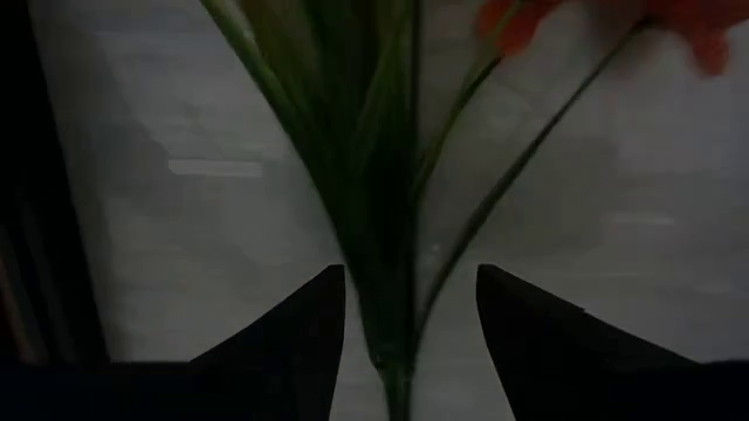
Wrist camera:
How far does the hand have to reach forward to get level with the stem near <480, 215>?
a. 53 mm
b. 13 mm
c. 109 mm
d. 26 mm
d. 26 mm
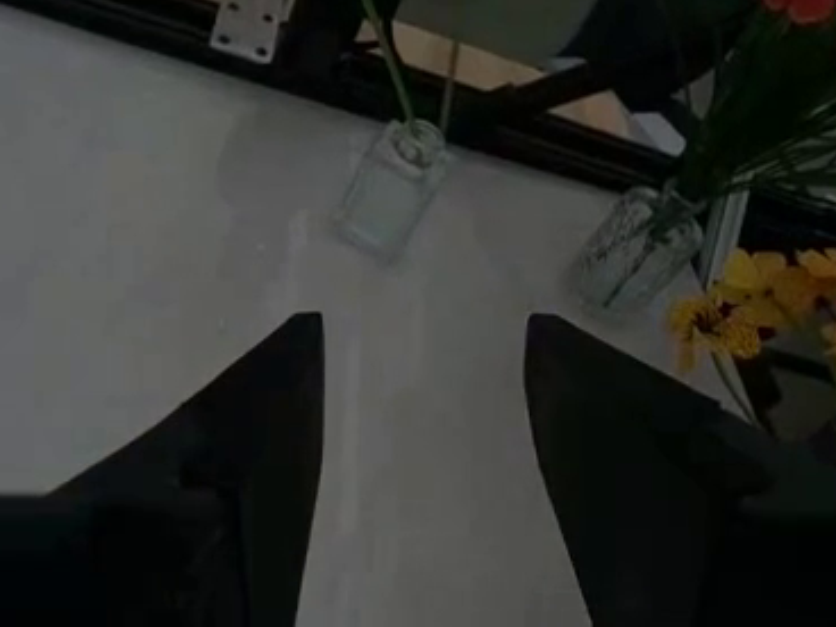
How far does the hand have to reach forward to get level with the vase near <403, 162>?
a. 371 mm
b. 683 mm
a. 371 mm
